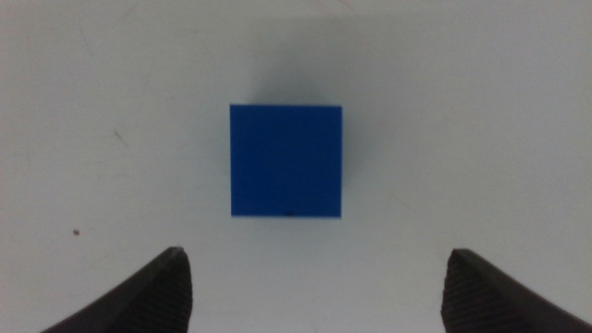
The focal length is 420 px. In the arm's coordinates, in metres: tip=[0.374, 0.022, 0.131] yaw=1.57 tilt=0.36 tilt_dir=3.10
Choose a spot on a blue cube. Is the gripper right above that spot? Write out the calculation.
Blue cube: at (284, 135)
Where the gripper would land: (303, 224)
Gap right in the picture ≈ -0.010 m
Gap up in the picture ≈ 0.047 m
Picture right, in the arm's axes = (cos(yaw), sin(yaw)) = (cos(1.57), sin(1.57)) = (0.001, 1.000)
Picture up, in the arm's axes = (-sin(yaw), cos(yaw)) = (-1.000, 0.001)
Move = gap right * picture right + gap up * picture up = -0.010 * (0.001, 1.000) + 0.047 * (-1.000, 0.001) = (-0.047, -0.010) m
Goal = tip + move = (0.374, 0.022) + (-0.047, -0.010) = (0.327, 0.012) m
Distance to move = sqrt((-0.047)^2 + (-0.010)^2) = 0.048 m
Lined up (within 0.02 m)? 0.048 >= 0.02, so no
